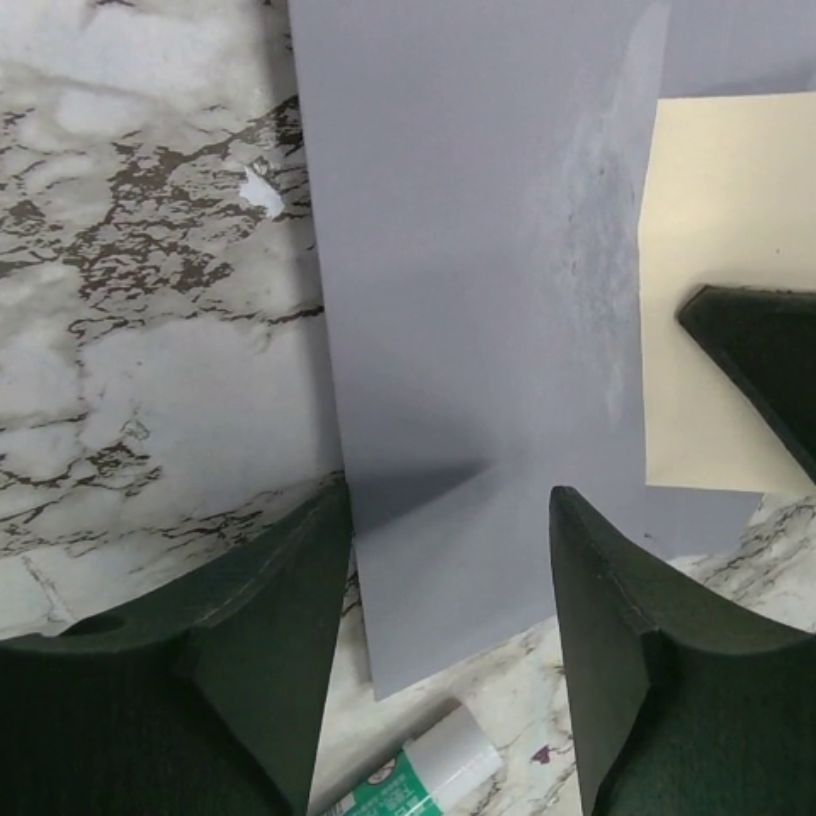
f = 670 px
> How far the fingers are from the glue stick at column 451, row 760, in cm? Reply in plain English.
The glue stick at column 451, row 760 is located 8 centimetres from the end effector's fingertips.
